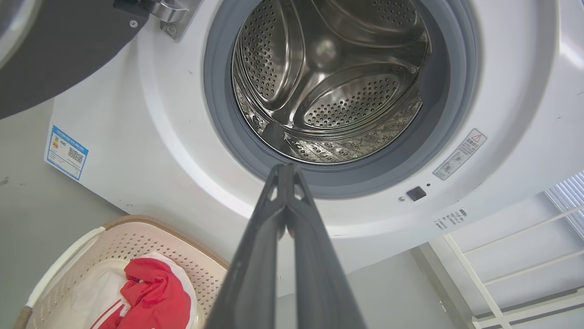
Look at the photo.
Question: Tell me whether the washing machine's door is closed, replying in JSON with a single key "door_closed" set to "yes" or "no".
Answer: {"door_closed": "no"}

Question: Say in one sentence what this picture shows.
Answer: A gripper points toward the open door of a white front-loading washing machine, with a basket of red and white laundry beside it.

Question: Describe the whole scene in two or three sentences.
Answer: A white front-loading washing machine stands open, its shiny perforated metal drum empty, and a dark gripper reaches in from the bottom of the frame. At the lower left, a light pinkish basket with holes holds red and white fabric. A white rack with bars is at the lower right, and the view is tilted.

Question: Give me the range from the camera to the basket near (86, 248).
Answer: approximately 12.4 inches

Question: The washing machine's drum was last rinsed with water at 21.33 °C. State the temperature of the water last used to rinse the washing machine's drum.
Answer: The water was at 21.33 °C.

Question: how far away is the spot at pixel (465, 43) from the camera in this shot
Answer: approximately 9.6 inches

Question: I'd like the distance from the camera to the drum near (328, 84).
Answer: approximately 26.5 inches

